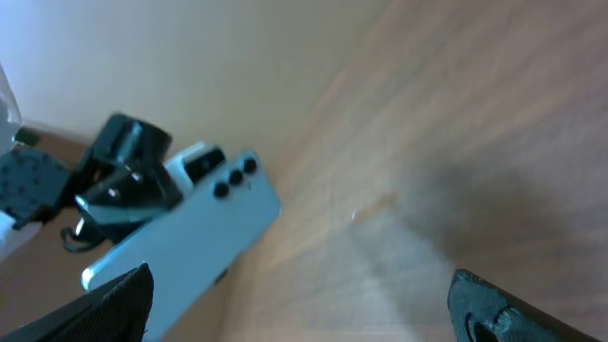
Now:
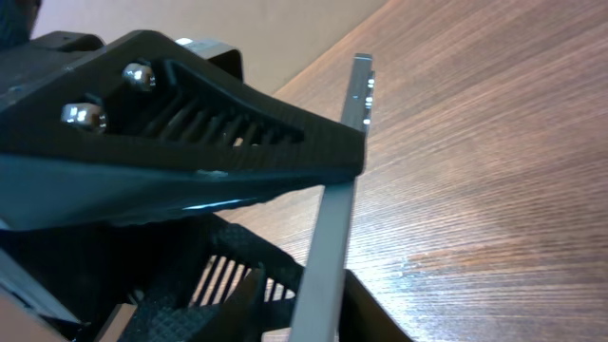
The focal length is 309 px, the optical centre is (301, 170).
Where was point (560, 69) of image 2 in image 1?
[418, 80]
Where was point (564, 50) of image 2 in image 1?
[422, 68]
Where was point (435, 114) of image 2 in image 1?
[371, 119]
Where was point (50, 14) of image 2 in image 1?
[152, 100]
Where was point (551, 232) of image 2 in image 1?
[403, 178]
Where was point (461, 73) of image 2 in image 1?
[384, 89]
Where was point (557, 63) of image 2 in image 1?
[418, 76]
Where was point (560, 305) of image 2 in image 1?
[401, 216]
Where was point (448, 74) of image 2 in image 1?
[379, 90]
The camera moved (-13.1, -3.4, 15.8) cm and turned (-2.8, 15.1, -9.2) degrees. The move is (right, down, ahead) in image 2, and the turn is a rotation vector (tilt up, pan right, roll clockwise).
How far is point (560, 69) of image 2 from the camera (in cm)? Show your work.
Same point in image 1: (418, 80)
Lens distortion: small
With the camera's turn undone = (418, 80) rotated by (2.8, -15.1, 9.2) degrees = (346, 83)
Disparity in x = 346 − 560 = -214 px
Pixels from centre = 346 − 301 = 45 px
Depth = (focal length × move right − pixels from centre × move ahead) ÷ disparity = (309 × (-13.1) − 45 × 15.8) ÷ (-214) = (-4047.9 − 711) ÷ (-214) = -4758.9 ÷ (-214) = 22.2 cm
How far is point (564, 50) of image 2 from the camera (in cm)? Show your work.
Same point in image 1: (422, 68)
Lens distortion: small
With the camera's turn undone = (422, 68) rotated by (2.8, -15.1, 9.2) degrees = (351, 72)
Disparity in x = 351 − 564 = -213 px
Pixels from centre = 351 − 301 = 50 px
Depth = (focal length × move right − pixels from centre × move ahead) ÷ disparity = (309 × (-13.1) − 50 × 15.8) ÷ (-213) = (-4047.9 − 790) ÷ (-213) = -4837.9 ÷ (-213) = 22.7 cm
